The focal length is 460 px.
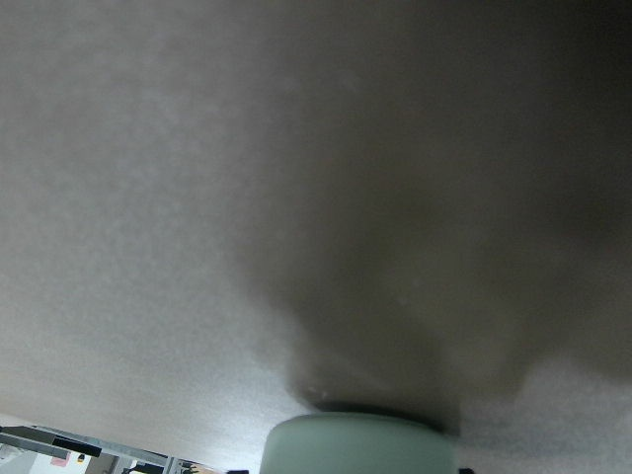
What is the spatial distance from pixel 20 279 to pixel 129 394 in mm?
128

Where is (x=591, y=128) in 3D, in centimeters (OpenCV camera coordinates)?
(2.4, -1.0, 3.9)

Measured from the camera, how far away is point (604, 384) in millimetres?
85

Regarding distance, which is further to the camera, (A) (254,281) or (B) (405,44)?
(A) (254,281)

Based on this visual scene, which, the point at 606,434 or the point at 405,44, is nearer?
the point at 405,44

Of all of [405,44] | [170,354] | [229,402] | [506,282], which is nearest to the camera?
[405,44]

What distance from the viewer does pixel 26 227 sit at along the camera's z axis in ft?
0.265

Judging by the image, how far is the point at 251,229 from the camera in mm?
64

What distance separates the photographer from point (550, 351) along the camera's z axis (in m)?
0.078

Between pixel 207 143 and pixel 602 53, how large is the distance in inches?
1.49

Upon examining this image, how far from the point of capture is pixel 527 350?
0.079 meters

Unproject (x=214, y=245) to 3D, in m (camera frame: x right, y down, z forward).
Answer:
(-0.016, 0.001, 0.070)

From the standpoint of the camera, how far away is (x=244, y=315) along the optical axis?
94 millimetres

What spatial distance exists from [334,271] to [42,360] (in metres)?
0.175

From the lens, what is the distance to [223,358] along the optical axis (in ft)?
0.413

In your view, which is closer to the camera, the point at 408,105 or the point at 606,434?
the point at 408,105

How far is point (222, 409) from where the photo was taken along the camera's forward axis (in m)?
0.195

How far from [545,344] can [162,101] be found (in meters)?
0.069

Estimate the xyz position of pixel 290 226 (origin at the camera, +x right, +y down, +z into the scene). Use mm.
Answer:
(-3, -2, 61)

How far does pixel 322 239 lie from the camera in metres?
0.063

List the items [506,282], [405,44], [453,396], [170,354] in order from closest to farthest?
[405,44]
[506,282]
[453,396]
[170,354]

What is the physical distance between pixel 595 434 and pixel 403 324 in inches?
2.82
